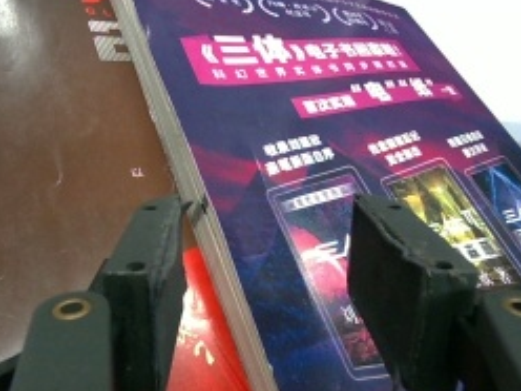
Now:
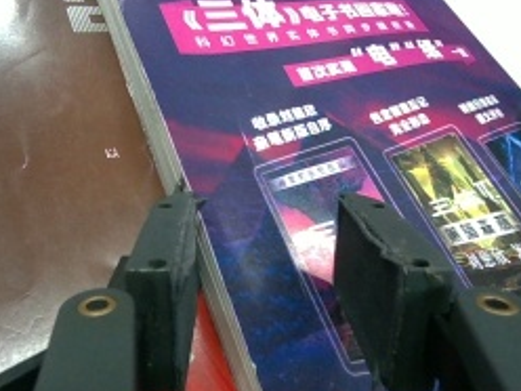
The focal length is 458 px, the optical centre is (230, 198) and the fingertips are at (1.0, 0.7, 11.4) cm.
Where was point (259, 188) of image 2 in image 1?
[271, 209]
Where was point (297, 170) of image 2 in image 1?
[305, 193]
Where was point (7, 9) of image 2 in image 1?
[41, 37]
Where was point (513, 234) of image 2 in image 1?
[496, 258]
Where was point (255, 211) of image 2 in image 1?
[268, 229]
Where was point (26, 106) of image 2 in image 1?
[59, 127]
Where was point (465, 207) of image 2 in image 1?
[453, 232]
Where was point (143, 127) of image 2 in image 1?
[165, 150]
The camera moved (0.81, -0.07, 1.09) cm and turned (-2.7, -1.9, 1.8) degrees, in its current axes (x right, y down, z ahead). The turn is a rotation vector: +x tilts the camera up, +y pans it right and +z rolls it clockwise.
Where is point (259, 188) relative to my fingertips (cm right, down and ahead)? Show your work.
Same point in image 1: (271, 209)
Lens distortion: small
Without the rotation = (271, 209) rotated by (2.7, 1.9, -1.8) degrees = (286, 186)
Disparity in x = 286 - 259 = 27 px
Pixels from centre = 286 - 230 = 56 px
Depth = (focal length * move right - pixels from centre * move ahead) / disparity = (458 * 0.81 - 56 * 1.09) / 27 = (370.98 - 61.04) / 27 = 309.94 / 27 = 11.5 cm
Right of the camera = (x - centre x) * depth / focal length = (259 - 230) * 11.5 / 458 = 0.7 cm
Down from the camera = (y - centre y) * depth / focal length = (188 - 198) * 11.5 / 458 = -0.3 cm
Offset = (right, down, depth) - fingertips = (0.7, -0.3, 11.5) - (1.0, 0.7, 11.4) = (-0.3, -1.0, 0.1) cm
Between the fingers? yes
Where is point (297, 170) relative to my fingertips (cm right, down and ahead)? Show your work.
Same point in image 1: (305, 193)
Lens distortion: small
Without the rotation = (305, 193) rotated by (2.7, 1.9, -1.8) degrees = (320, 169)
Disparity in x = 320 - 297 = 23 px
Pixels from centre = 320 - 230 = 90 px
Depth = (focal length * move right - pixels from centre * move ahead) / disparity = (458 * 0.81 - 90 * 1.09) / 23 = (370.98 - 98.1) / 23 = 272.88 / 23 = 11.9 cm
Right of the camera = (x - centre x) * depth / focal length = (297 - 230) * 11.9 / 458 = 1.7 cm
Down from the camera = (y - centre y) * depth / focal length = (170 - 198) * 11.9 / 458 = -0.7 cm
Offset = (right, down, depth) - fingertips = (1.7, -0.7, 11.9) - (1.0, 0.7, 11.4) = (0.7, -1.4, 0.5) cm
Between the fingers? maybe
